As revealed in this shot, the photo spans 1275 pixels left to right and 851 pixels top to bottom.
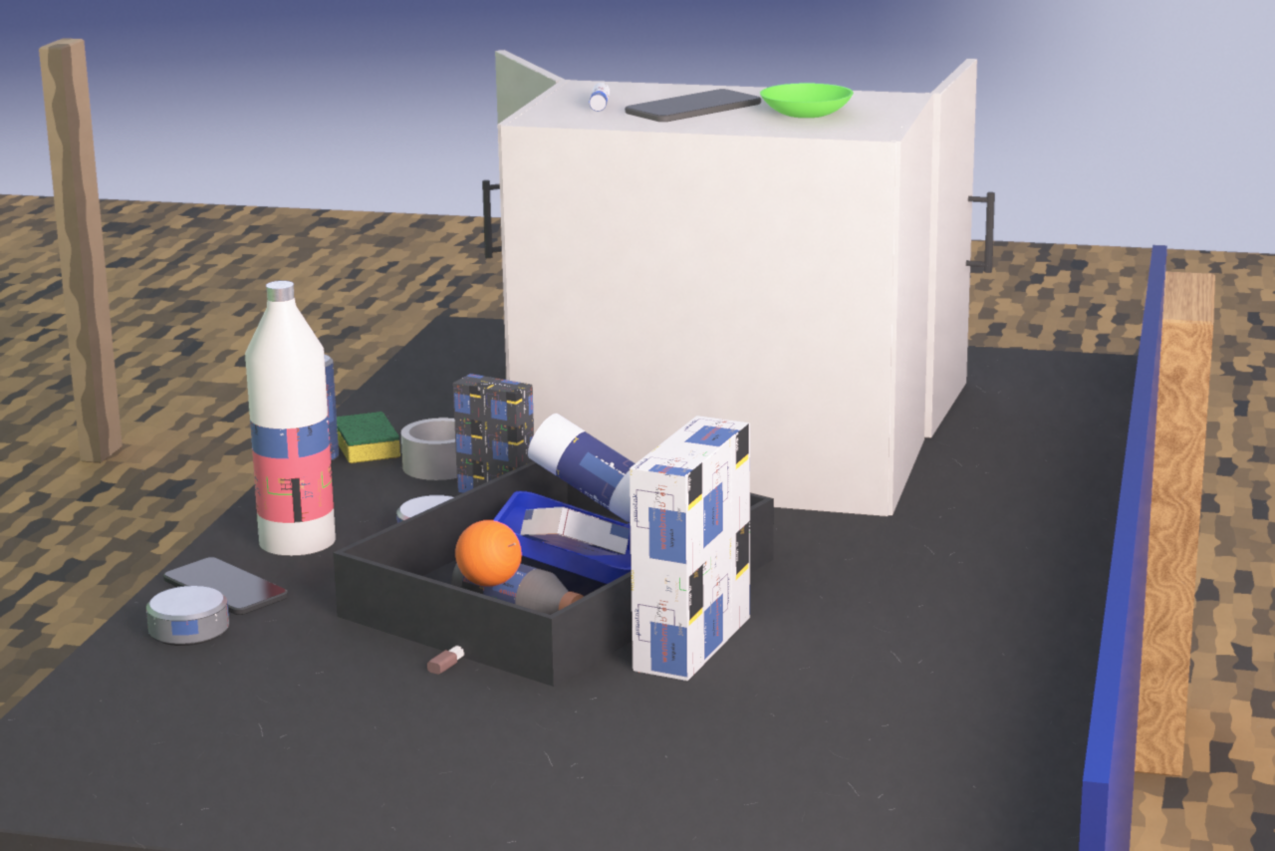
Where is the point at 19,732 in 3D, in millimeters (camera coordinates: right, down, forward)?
(-604, 300, 2303)

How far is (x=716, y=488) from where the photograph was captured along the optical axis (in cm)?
239.5

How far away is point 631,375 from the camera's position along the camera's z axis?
2826mm

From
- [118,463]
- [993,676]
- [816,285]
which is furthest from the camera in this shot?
[118,463]

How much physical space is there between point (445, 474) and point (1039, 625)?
2.651 feet

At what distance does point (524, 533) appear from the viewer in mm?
2542

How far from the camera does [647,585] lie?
237.3 cm

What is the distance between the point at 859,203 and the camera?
105.69 inches

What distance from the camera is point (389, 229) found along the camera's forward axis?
733.1 cm

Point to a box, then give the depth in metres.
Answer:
(490, 427), 2.781 metres

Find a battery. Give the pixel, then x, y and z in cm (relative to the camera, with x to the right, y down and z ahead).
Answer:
(599, 97), at (-4.6, -39.3, 282.3)

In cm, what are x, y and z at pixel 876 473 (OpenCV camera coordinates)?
(28.2, 5.7, 278.8)

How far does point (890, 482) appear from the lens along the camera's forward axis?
2.79 m

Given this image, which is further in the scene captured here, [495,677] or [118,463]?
[118,463]

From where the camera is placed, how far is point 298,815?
7.020ft

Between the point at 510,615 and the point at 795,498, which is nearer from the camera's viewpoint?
the point at 510,615

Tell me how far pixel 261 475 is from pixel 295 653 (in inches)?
11.87

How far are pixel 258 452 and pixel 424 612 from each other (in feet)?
1.14

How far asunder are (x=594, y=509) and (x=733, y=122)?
1.600ft
